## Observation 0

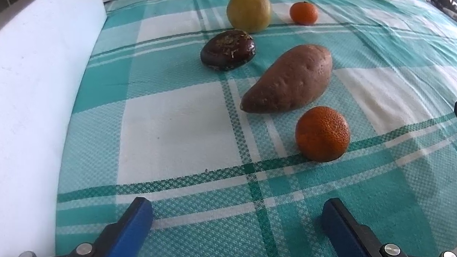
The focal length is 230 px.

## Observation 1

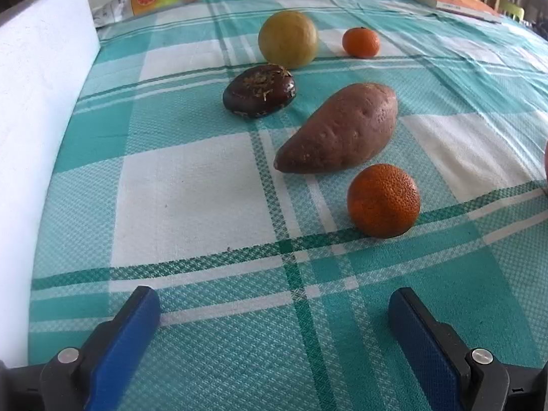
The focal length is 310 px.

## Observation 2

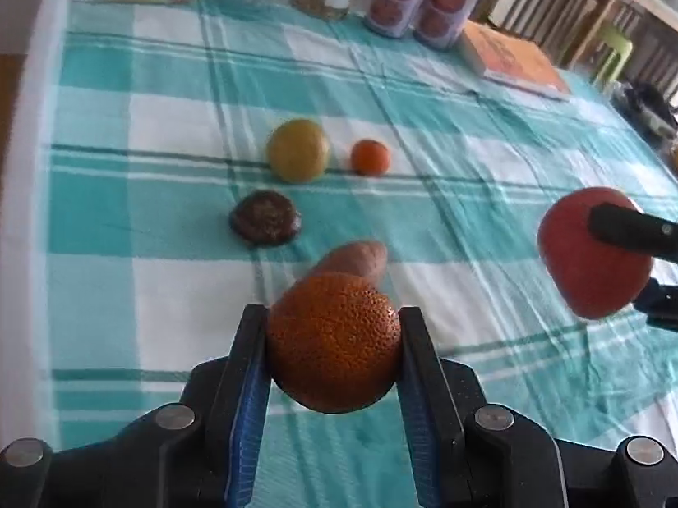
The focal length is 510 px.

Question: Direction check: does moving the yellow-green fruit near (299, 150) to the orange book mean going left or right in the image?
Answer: right

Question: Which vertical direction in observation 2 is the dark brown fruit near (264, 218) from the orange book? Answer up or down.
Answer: down

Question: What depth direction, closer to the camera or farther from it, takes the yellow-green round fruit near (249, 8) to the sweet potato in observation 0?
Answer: closer

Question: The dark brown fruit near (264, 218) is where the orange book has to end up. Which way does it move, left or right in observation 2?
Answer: left

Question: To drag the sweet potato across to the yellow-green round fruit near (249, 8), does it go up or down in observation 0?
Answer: up

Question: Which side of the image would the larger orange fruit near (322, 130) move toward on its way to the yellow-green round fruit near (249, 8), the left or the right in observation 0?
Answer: left

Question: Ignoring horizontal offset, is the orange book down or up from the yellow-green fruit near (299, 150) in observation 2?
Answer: up

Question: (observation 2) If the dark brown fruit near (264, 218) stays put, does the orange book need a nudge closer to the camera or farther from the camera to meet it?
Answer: closer

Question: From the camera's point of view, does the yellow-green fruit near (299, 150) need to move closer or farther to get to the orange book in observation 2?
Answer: farther

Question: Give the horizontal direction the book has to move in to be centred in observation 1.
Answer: left

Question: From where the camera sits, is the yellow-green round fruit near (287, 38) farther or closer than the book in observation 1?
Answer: closer

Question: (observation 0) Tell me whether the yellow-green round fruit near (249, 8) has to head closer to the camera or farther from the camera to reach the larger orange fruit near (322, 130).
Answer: closer

